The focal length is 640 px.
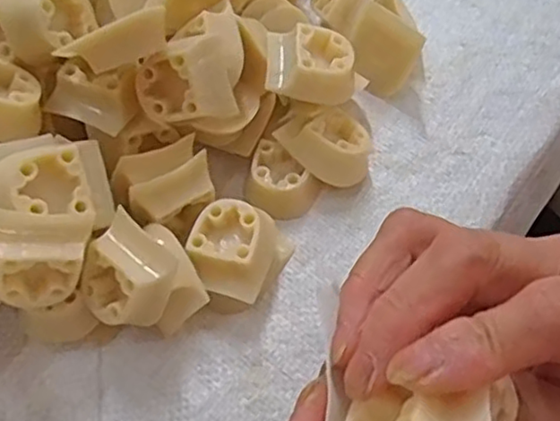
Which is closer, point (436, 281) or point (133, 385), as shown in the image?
point (436, 281)

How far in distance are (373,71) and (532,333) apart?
22.7 centimetres

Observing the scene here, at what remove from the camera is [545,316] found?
0.150 meters

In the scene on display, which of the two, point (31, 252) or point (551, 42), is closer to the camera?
point (31, 252)

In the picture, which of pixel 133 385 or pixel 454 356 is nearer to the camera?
pixel 454 356

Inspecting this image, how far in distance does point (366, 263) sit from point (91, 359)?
0.530ft

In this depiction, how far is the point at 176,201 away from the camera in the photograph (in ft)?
0.977

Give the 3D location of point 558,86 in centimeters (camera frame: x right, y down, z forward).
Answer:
(15.9, -7.1, 35.4)

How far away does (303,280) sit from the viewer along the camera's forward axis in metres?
0.308

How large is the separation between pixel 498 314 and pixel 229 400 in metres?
0.161

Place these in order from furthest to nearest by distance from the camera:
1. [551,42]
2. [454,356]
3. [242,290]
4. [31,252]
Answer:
[551,42] → [242,290] → [31,252] → [454,356]

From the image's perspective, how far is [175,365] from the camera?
294 mm

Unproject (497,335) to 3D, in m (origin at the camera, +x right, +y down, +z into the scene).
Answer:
(0.052, 0.030, 0.152)

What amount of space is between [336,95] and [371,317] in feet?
0.521

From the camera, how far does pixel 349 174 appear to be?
31.5cm

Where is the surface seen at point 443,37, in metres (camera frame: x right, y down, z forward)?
(0.098, -0.103, 0.372)

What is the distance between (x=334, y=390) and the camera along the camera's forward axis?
7.18 inches

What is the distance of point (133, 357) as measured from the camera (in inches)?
11.67

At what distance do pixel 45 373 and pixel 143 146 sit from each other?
0.368ft

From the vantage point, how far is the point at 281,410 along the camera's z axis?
0.927ft

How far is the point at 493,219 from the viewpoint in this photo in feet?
1.056

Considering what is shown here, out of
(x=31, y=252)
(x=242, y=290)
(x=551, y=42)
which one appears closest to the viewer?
(x=31, y=252)

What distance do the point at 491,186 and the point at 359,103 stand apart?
0.280ft
